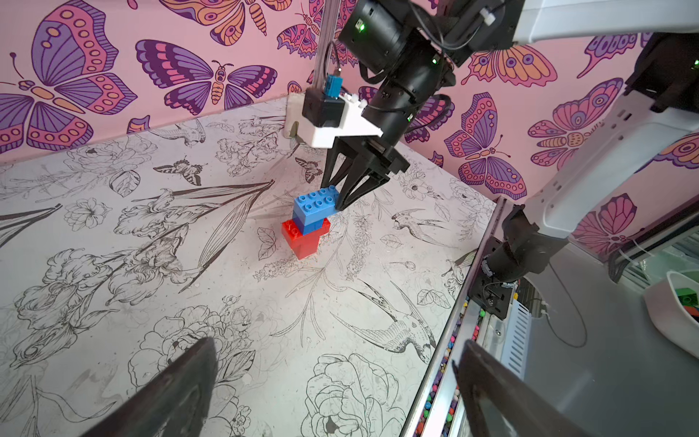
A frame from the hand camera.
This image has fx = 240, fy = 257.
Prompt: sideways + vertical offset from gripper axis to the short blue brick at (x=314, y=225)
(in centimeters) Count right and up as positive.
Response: -3.3, -7.4

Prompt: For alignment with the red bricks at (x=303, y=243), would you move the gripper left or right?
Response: left

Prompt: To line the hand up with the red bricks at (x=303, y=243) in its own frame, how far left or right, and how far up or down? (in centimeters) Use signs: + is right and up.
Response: -5.0, -10.1

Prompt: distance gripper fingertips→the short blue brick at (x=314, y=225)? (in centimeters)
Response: 23.8

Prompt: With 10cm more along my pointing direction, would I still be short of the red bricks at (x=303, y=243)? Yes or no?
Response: yes

